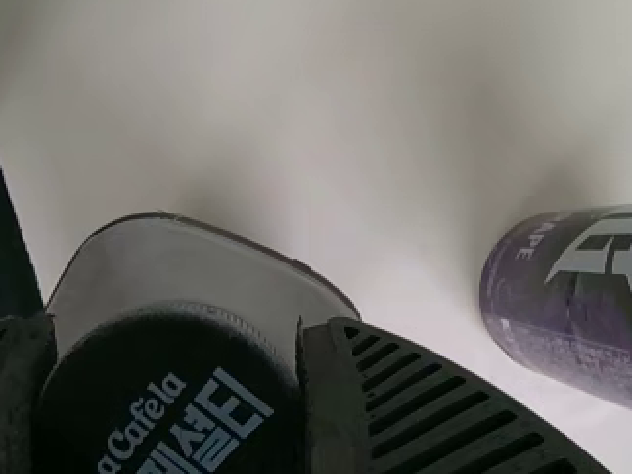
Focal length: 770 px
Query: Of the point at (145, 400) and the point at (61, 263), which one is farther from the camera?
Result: The point at (61, 263)
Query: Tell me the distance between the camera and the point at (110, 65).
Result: 26.8 cm
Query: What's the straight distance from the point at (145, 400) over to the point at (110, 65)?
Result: 19.3 cm
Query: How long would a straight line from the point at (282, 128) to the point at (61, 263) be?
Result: 9.2 cm
